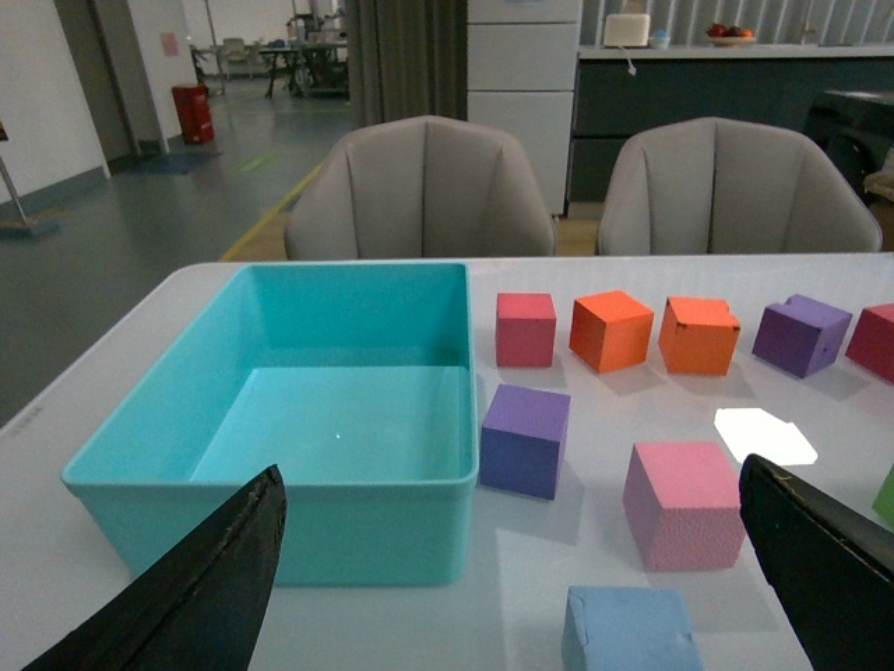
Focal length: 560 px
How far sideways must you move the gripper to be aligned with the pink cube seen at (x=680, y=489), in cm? 13.6 cm to the right
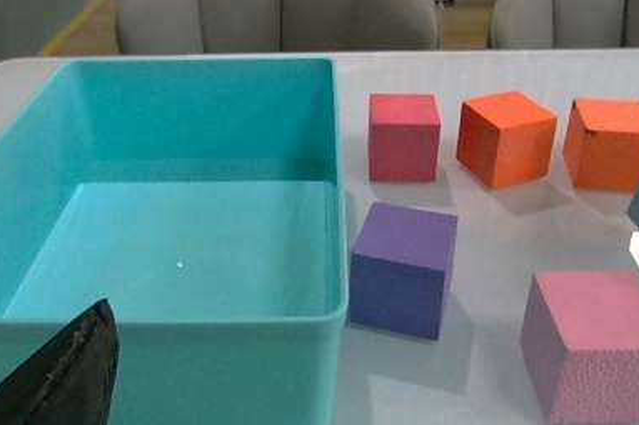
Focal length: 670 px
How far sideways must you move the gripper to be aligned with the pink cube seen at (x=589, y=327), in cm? 13.6 cm to the right
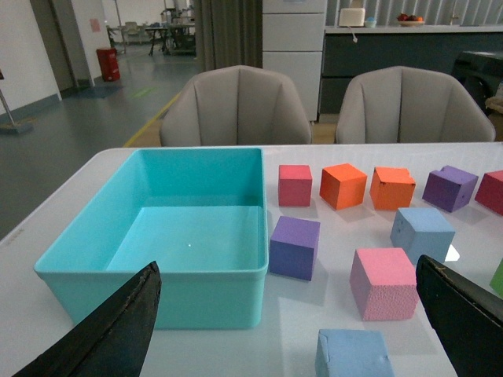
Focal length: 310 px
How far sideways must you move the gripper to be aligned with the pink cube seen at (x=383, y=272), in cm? 13.8 cm to the right
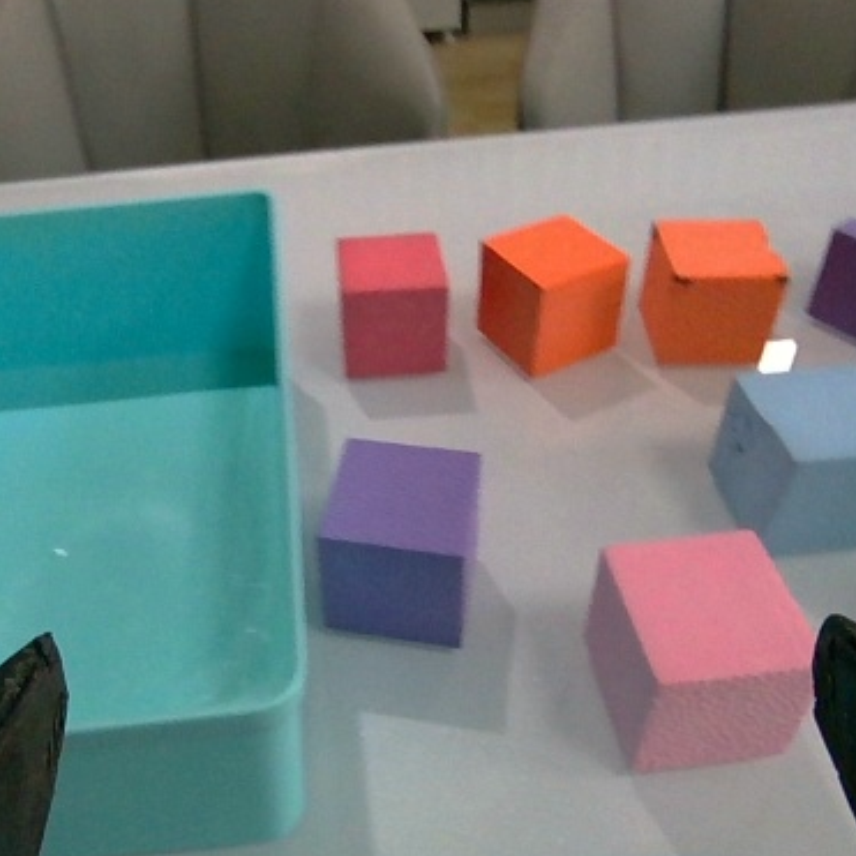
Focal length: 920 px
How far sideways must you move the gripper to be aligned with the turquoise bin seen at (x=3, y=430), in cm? 18.7 cm to the left
